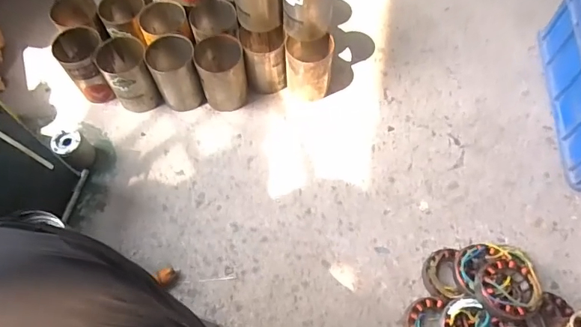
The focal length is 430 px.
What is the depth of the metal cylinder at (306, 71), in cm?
87.3
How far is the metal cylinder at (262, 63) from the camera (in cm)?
88.8
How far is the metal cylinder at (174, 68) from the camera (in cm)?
86.3
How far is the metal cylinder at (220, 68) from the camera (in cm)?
86.3
